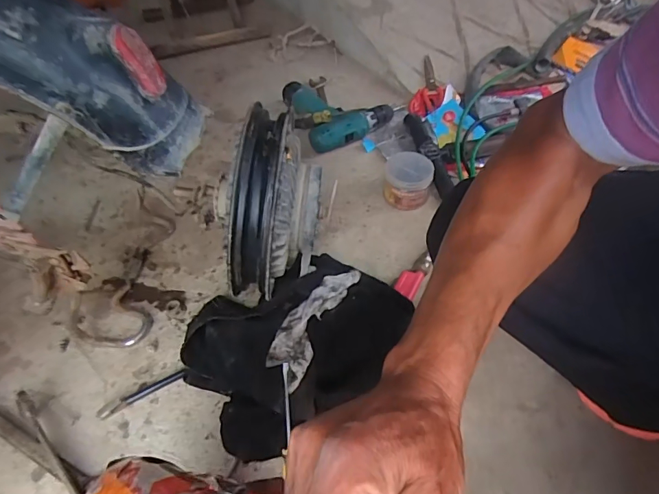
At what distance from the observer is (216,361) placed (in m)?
0.581

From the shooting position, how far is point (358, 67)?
1044 mm

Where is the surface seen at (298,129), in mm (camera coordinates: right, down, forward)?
(-61, -245, 934)

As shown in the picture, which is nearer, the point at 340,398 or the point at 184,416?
the point at 340,398

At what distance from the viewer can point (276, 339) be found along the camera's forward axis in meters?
0.579

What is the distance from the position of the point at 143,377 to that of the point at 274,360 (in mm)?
204

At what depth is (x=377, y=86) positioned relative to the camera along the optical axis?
101.5 cm

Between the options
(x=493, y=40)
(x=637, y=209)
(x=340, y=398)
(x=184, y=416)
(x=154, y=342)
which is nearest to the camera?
(x=637, y=209)

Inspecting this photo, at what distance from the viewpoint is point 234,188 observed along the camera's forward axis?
1.688ft

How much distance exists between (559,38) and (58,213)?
1.188m

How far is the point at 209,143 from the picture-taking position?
0.918 m

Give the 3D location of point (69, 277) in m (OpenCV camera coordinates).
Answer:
(-0.312, 0.037, 0.564)

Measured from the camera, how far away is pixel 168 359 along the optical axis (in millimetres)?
651

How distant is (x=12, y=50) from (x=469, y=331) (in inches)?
16.31

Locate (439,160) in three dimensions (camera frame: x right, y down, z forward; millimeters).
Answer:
(209, -164, 830)

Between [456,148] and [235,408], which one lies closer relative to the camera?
[235,408]

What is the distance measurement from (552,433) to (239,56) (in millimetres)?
1066

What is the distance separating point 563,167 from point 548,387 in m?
0.421

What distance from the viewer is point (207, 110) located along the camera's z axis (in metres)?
0.495

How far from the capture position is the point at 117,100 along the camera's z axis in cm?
40.9

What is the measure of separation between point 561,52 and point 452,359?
41.42 inches

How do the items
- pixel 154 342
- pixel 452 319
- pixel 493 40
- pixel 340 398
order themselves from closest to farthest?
pixel 452 319, pixel 340 398, pixel 154 342, pixel 493 40

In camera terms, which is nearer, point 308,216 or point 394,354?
point 394,354
